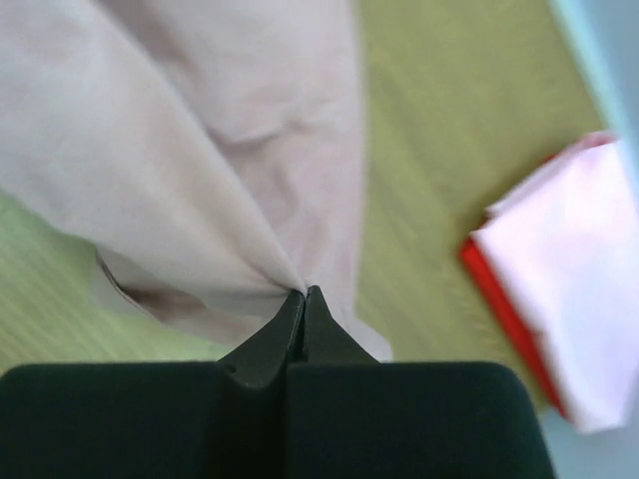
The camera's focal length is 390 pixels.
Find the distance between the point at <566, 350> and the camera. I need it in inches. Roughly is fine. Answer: 15 in
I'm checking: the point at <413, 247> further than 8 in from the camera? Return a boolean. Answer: True
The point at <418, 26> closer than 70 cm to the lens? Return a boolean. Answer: True
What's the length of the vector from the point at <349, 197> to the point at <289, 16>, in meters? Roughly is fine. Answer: 0.16 m
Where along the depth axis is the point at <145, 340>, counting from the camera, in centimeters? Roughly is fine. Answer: 31 cm
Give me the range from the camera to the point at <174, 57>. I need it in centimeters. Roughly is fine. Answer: 30 cm
